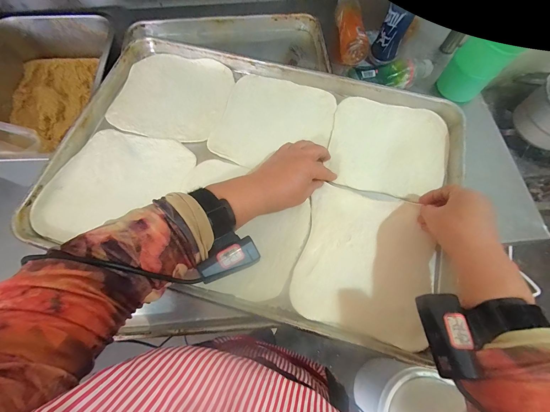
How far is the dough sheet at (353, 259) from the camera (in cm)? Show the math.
Edge pixels: (300, 254), (432, 287)
True size ~ 18.9 cm
Size in pixels = sqrt((432 - 300)**2 + (287 - 254)**2) = 136 px
Focal length ~ 260 px
Distance = focal length * true size / size in pixels = 260 * 18.9 / 136 = 36.1 cm
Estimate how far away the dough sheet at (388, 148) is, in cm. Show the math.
Edge pixels: (330, 140), (447, 161)
True size ~ 19.7 cm
Size in pixels = sqrt((447 - 330)**2 + (161 - 140)**2) = 119 px
Distance = focal length * true size / size in pixels = 260 * 19.7 / 119 = 43.0 cm
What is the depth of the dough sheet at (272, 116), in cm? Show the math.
Edge pixels: (208, 136), (330, 136)
True size ~ 21.0 cm
Size in pixels = 330 - 208 = 122 px
Distance = focal length * true size / size in pixels = 260 * 21.0 / 122 = 44.8 cm
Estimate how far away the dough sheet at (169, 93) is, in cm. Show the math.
Edge pixels: (107, 108), (225, 107)
True size ~ 21.2 cm
Size in pixels = sqrt((225 - 107)**2 + (108 - 107)**2) = 118 px
Distance = focal length * true size / size in pixels = 260 * 21.2 / 118 = 46.7 cm
